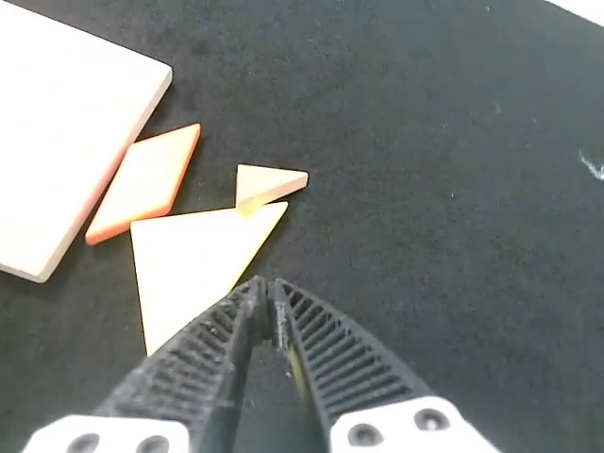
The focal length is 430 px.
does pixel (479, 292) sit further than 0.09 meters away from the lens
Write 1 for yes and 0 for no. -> 1
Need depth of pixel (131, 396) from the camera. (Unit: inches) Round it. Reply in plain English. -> The depth of pixel (131, 396) is 3 inches.
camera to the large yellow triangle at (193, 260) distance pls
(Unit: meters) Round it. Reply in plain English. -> The large yellow triangle at (193, 260) is at a depth of 0.18 meters.
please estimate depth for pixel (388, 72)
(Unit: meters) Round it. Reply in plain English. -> Pixel (388, 72) is at a depth of 0.26 meters.
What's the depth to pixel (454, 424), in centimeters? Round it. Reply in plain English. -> The depth of pixel (454, 424) is 8 centimeters.
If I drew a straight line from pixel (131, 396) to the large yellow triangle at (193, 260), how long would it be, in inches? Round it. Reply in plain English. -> The real-world distance between pixel (131, 396) and the large yellow triangle at (193, 260) is approximately 4 inches.
